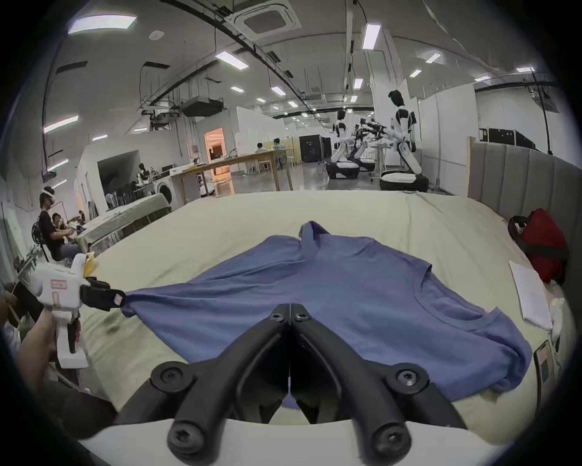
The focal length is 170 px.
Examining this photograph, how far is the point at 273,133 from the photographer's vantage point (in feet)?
26.617

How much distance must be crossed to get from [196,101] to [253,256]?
23.211 feet

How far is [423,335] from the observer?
163 mm

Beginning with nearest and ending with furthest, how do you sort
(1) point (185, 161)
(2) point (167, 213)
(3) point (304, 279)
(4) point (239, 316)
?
(4) point (239, 316), (3) point (304, 279), (2) point (167, 213), (1) point (185, 161)

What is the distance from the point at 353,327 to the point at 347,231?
12.82 inches

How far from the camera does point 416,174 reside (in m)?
1.861

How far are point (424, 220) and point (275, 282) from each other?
544 mm

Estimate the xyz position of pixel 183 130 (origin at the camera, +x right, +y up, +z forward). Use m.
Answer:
(-4.778, 4.571, 5.796)

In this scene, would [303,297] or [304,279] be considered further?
[304,279]

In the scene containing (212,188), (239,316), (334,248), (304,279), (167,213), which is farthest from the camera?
(212,188)

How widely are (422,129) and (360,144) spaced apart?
1.899 m

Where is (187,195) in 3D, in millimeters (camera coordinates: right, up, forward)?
(-1712, 625, 2479)

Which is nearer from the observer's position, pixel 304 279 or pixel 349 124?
pixel 304 279

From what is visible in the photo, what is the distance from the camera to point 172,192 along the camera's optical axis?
227.6 cm

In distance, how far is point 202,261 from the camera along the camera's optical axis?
42.9 centimetres

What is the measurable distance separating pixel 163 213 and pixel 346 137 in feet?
11.521

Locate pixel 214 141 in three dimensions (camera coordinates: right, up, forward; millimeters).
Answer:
(-3522, 4216, 6719)

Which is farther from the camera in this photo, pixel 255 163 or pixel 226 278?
pixel 255 163

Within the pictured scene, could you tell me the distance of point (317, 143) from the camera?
736.6 centimetres

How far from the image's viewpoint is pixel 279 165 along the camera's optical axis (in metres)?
6.614

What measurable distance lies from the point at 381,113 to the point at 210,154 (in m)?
7.135

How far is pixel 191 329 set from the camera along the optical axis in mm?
217

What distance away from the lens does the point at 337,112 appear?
304.2 cm
